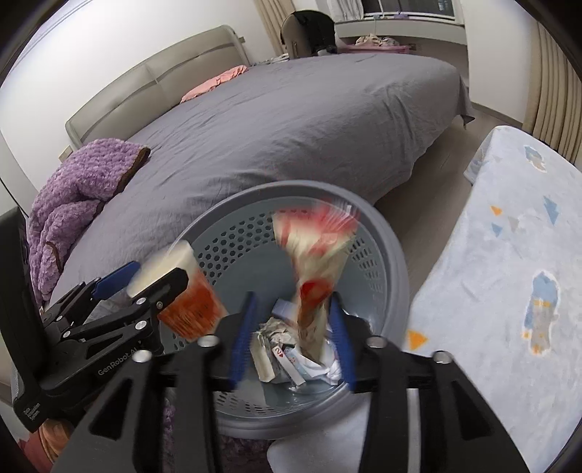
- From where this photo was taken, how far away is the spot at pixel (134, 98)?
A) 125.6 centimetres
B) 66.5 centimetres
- A
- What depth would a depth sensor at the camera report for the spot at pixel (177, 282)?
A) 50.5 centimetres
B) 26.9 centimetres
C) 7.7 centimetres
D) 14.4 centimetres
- D
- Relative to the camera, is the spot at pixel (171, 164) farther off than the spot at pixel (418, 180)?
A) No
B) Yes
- A
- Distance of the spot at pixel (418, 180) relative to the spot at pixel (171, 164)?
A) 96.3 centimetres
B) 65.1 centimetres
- A
